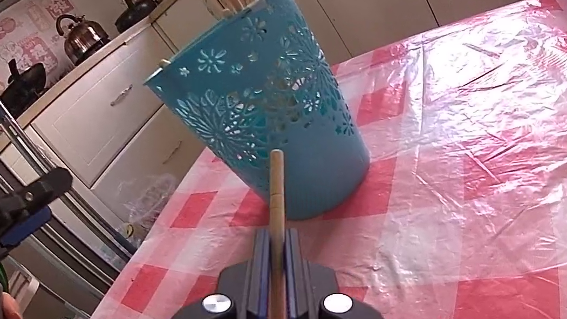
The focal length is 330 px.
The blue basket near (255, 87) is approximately 9.9 cm in width.
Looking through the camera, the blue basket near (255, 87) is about 19.3 cm away.
